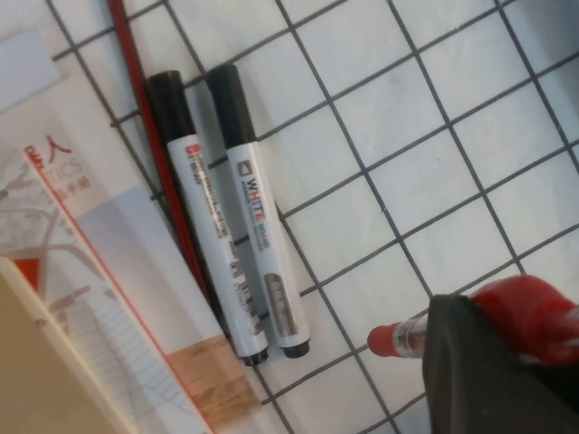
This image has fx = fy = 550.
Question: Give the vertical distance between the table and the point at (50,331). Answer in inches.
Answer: 1.4 inches

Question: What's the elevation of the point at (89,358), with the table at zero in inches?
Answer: 1.1 inches

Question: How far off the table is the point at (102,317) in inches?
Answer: 1.0 inches

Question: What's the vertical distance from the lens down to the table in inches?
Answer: 10.6 inches

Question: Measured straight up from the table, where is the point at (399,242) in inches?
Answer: 0.0 inches

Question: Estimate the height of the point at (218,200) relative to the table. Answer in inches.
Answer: 0.0 inches

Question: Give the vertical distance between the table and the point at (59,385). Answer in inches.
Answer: 1.5 inches

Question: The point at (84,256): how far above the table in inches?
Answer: 1.0 inches

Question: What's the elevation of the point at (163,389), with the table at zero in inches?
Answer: 0.9 inches

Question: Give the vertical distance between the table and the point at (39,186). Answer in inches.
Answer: 1.0 inches

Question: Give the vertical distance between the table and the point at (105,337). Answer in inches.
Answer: 1.0 inches

